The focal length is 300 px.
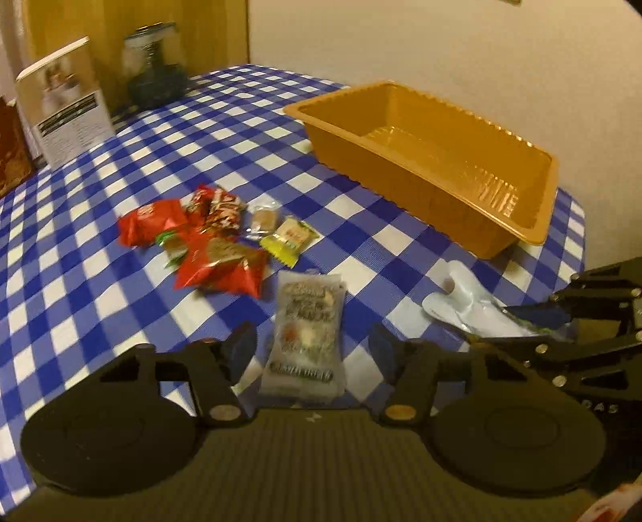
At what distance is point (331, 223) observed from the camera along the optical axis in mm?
268

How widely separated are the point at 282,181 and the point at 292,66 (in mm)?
455

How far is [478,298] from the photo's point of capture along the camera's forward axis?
0.564ft

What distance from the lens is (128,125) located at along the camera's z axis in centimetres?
42.8

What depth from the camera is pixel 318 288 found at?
0.196 m

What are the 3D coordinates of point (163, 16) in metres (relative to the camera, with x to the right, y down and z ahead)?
(-0.319, -0.508, 0.428)

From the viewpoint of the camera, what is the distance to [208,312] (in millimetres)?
207

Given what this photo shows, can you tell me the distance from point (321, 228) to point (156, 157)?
258 millimetres

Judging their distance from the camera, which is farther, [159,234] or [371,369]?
[159,234]

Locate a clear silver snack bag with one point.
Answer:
(307, 325)

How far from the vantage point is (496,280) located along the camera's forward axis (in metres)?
0.227

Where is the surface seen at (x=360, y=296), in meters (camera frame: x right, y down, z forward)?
(0.035, 0.031, 0.218)

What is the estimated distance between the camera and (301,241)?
0.240m

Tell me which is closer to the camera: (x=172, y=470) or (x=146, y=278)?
(x=172, y=470)

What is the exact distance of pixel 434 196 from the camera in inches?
8.98

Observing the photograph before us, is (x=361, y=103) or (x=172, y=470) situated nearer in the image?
(x=172, y=470)

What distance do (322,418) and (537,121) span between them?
1.596 feet
